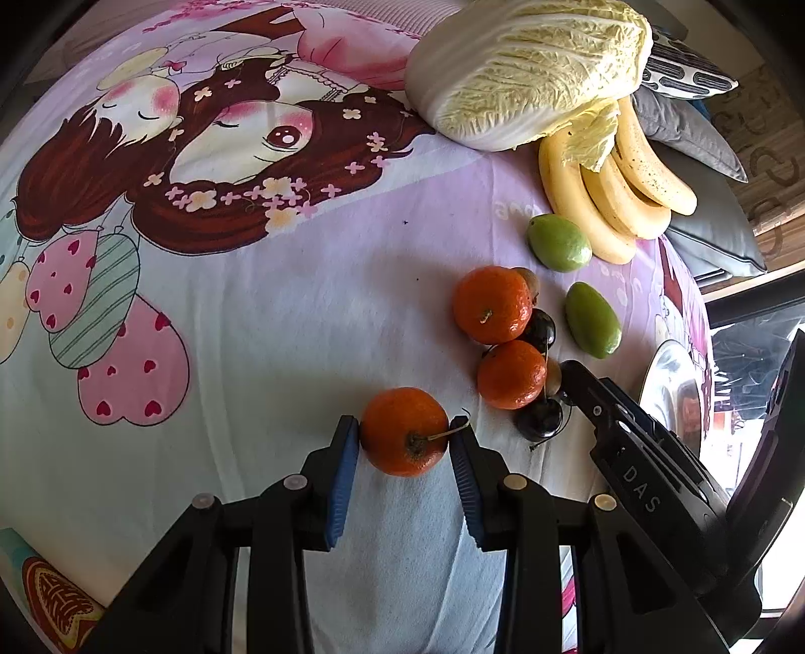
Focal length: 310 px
Would someone who claims the cartoon-print cloth @ column 252, row 312 lies left of the image centre be mistaken? Return JSON. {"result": "no"}
Suppose the image is cut in two down the middle and only the left piece is saved. Is the part of the cartoon-print cloth @ column 252, row 312 in the saved piece? Return JSON. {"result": "yes"}
